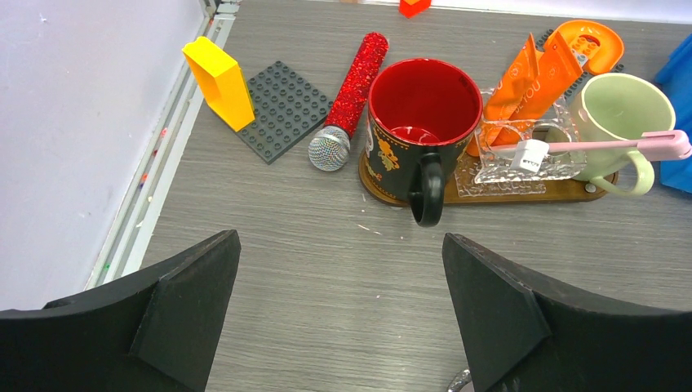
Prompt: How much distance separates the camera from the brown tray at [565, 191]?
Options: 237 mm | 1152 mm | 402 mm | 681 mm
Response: 402 mm

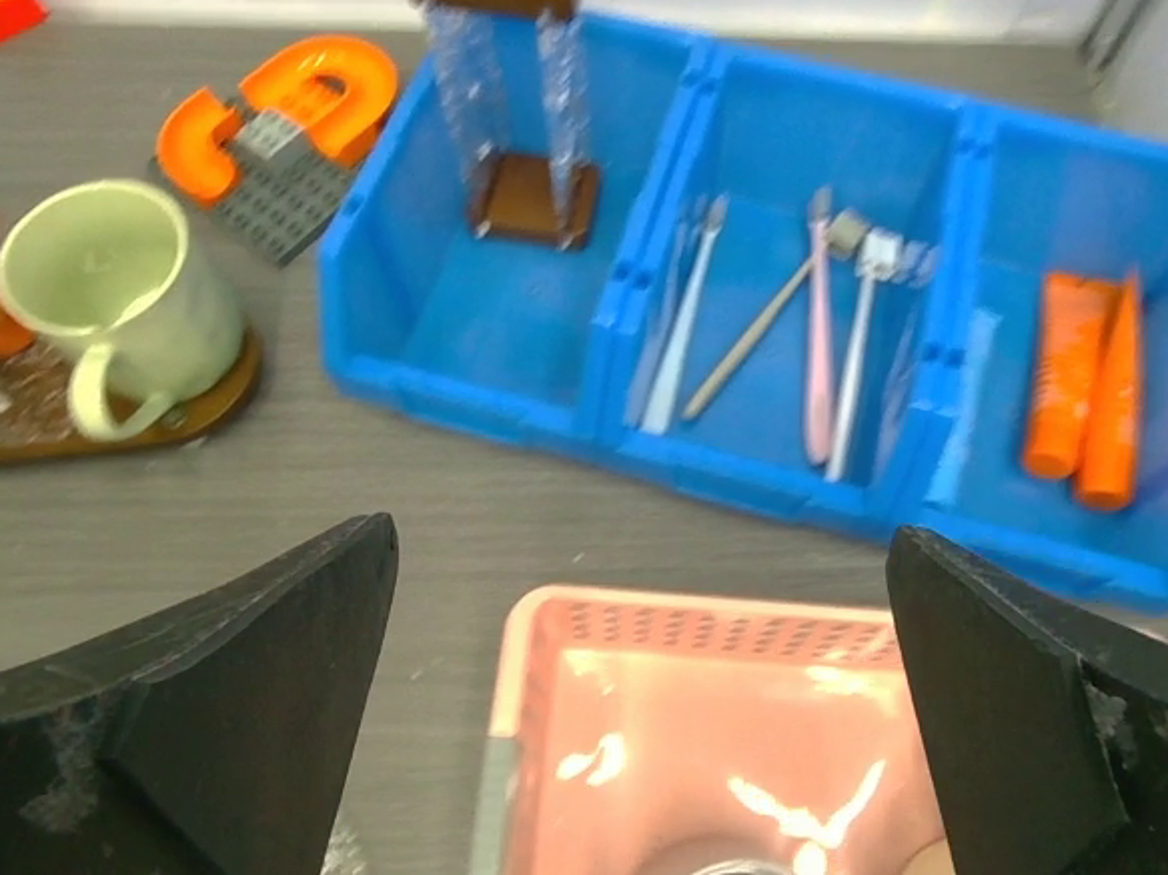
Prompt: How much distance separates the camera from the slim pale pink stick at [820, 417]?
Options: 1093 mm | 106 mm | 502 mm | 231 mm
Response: 502 mm

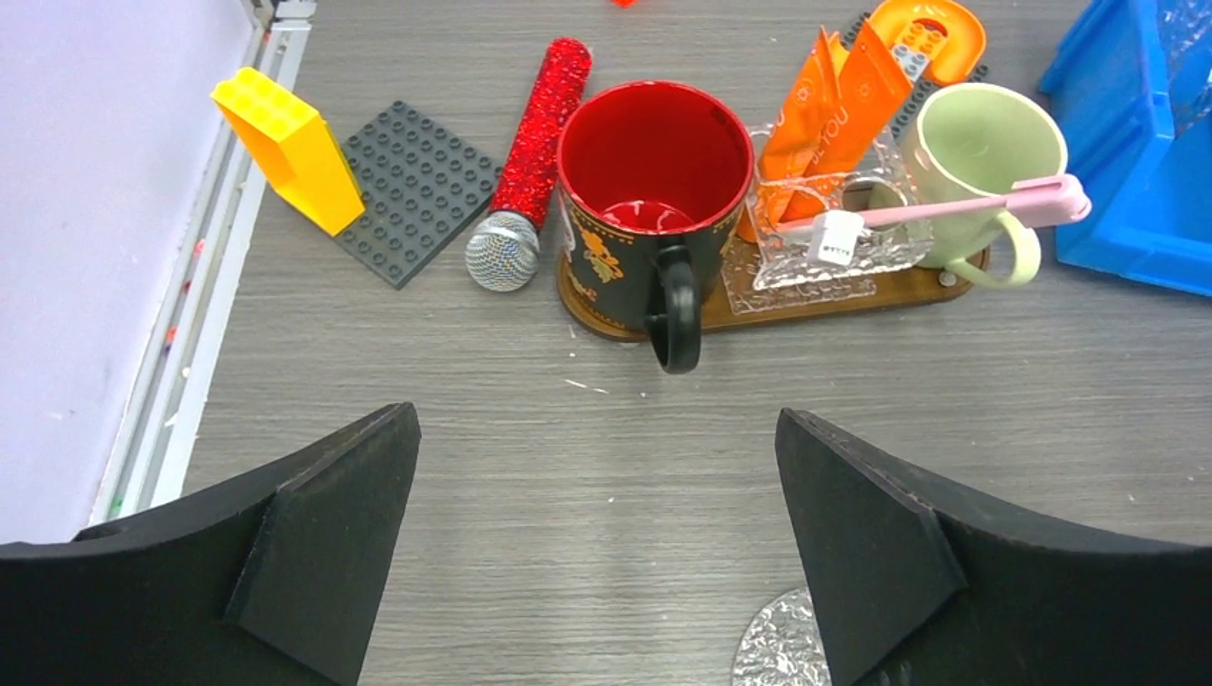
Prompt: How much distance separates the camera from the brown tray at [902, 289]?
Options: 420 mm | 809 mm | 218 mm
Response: 420 mm

